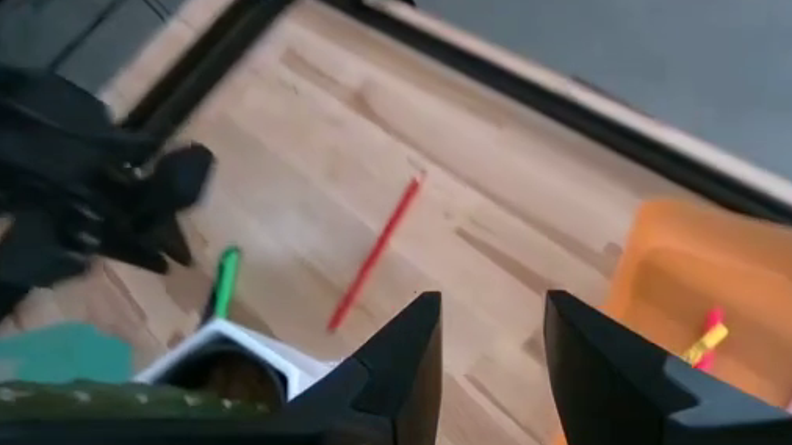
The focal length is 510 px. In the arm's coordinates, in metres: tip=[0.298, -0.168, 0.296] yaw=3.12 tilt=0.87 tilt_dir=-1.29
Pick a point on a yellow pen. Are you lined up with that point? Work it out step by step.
Yellow pen: pixel (717, 332)
Spot straight below the gripper: (604, 426)
Gap right in the picture ~ 0.087 m
Gap up in the picture ~ 0.060 m
Picture right, in the arm's axes = (cos(yaw), sin(yaw)) = (cos(3.12), sin(3.12)) = (-1.000, 0.022)
Picture up, in the arm's axes = (-sin(yaw), cos(yaw)) = (-0.022, -1.000)
Move = gap right * picture right + gap up * picture up = 0.087 * (-1.000, 0.022) + 0.060 * (-0.022, -1.000) = (-0.088, -0.058) m
Target = tip + move = (0.298, -0.168) + (-0.088, -0.058) = (0.210, -0.226) m
Distance to move = sqrt((-0.088)**2 + (-0.058)**2) = 0.105 m
Lined up (within 0.02 m)? 0.105 >= 0.02, so no
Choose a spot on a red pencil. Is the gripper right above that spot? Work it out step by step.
Red pencil: pixel (412, 190)
Spot straight below the gripper: (604, 426)
Gap right in the picture ~ -0.154 m
Gap up in the picture ~ 0.220 m
Picture right, in the arm's axes = (cos(yaw), sin(yaw)) = (cos(3.12), sin(3.12)) = (-1.000, 0.022)
Picture up, in the arm's axes = (-sin(yaw), cos(yaw)) = (-0.022, -1.000)
Move = gap right * picture right + gap up * picture up = -0.154 * (-1.000, 0.022) + 0.220 * (-0.022, -1.000) = (0.149, -0.223) m
Target = tip + move = (0.298, -0.168) + (0.149, -0.223) = (0.447, -0.391) m
Distance to move = sqrt(0.149**2 + (-0.223)**2) = 0.268 m
Lined up (within 0.02 m)? 0.268 >= 0.02, so no
